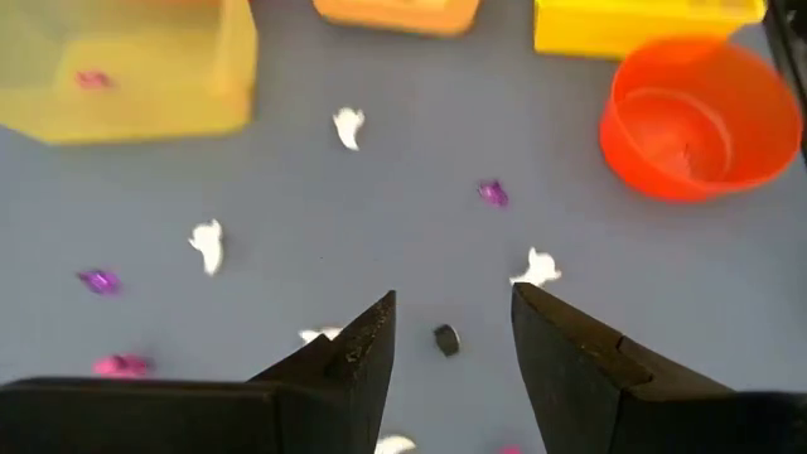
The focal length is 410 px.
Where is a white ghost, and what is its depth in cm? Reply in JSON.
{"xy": [348, 119], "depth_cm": 30.5}
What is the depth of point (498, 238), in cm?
28.2
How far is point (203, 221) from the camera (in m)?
0.29
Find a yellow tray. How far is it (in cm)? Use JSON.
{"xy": [584, 27], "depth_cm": 29.7}
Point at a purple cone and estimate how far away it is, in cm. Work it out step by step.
Location: (492, 191)
Edges: (485, 181), (501, 207)
Size in the image = sqrt((501 - 485)^2 + (207 - 181)^2) = 31 px
Actual size ≈ 2.3 cm
Distance = focal length * actual size / size in the image = 410 * 2.3 / 31 = 30.4 cm
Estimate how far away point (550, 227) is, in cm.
28.4
